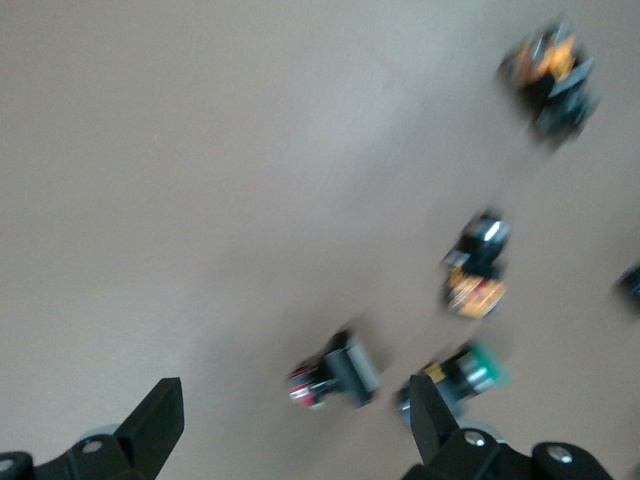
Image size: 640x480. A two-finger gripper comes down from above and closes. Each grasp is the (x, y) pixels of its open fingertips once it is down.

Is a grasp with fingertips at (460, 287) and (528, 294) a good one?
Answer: No

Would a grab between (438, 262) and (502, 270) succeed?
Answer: Yes

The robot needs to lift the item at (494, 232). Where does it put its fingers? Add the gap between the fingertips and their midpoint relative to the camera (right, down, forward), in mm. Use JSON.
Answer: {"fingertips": [[435, 259], [506, 266]], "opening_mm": 56, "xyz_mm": [115, 17, 299]}

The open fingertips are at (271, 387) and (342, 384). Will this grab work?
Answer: No

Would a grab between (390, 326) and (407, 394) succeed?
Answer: No

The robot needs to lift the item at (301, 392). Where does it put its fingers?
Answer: [[301, 351], [381, 399]]

